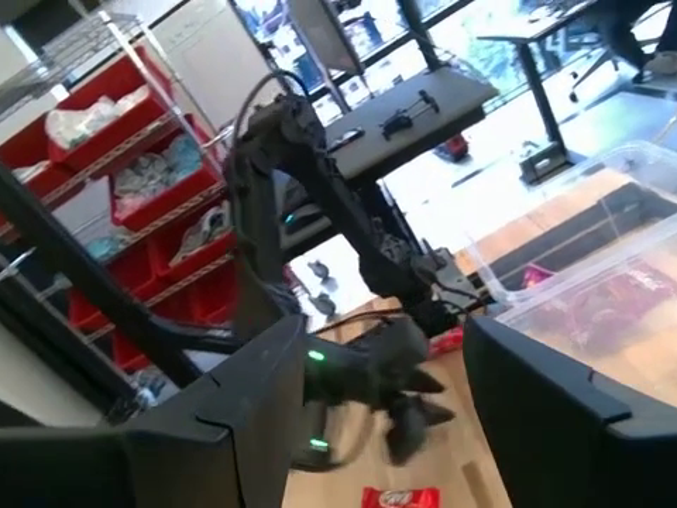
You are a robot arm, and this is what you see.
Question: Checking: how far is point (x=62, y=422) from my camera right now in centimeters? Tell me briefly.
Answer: I'd estimate 282 cm.

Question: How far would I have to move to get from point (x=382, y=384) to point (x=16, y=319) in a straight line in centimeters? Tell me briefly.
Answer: Approximately 284 cm.

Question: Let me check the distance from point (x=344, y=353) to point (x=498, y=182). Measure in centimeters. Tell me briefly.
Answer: About 255 cm, straight-line.

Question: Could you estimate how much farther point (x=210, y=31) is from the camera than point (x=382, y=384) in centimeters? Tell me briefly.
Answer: Just about 221 cm.

